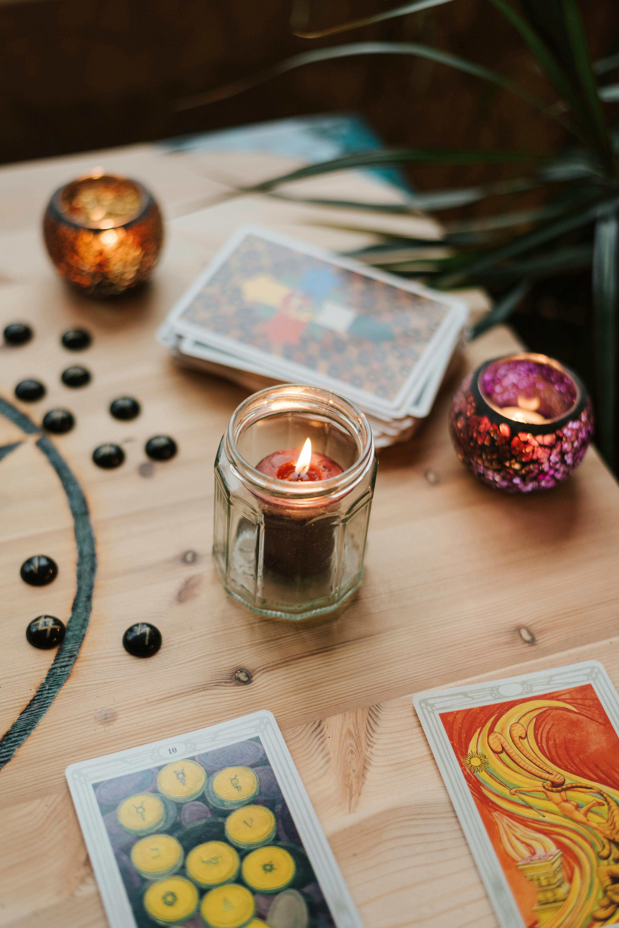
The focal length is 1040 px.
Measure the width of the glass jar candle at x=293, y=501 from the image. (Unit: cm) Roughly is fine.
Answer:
7
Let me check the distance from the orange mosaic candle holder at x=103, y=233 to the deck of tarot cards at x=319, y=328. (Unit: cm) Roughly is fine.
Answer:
12
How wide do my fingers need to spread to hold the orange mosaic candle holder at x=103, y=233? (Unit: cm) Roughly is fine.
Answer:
6
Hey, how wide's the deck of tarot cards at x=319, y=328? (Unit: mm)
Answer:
68
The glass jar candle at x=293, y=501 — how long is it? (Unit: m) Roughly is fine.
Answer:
0.10
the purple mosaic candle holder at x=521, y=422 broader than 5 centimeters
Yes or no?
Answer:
Yes
